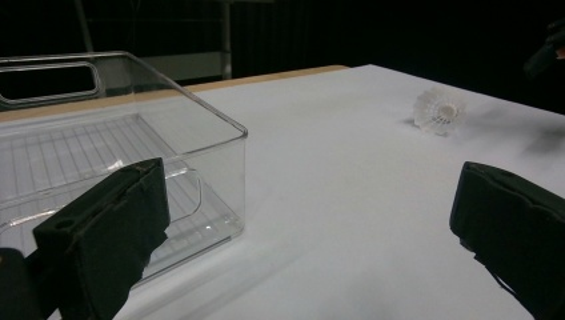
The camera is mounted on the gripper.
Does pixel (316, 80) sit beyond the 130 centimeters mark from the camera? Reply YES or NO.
NO
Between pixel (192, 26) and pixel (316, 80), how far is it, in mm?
approximately 1118 millimeters
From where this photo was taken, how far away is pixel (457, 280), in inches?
approximately 7.3 inches
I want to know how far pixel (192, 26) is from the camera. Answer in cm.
approximately 141.3 centimeters
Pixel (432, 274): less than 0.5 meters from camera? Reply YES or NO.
YES
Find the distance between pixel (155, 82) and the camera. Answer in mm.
approximately 271 millimeters
